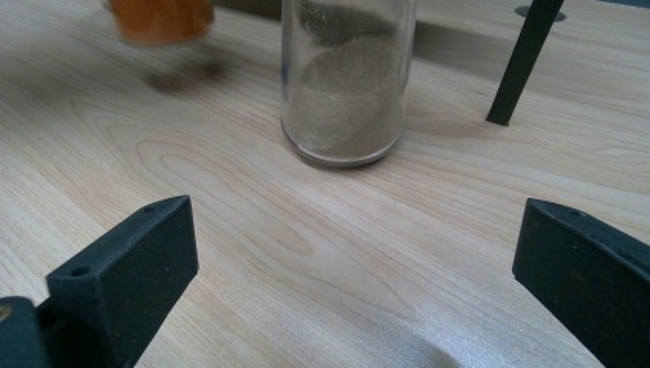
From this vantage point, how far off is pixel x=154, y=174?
156 millimetres.
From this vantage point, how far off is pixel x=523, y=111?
201 millimetres.
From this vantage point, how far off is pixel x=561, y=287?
73 millimetres.
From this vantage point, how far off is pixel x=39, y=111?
192 millimetres.
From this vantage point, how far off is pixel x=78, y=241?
128 millimetres.
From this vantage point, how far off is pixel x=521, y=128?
189 millimetres.
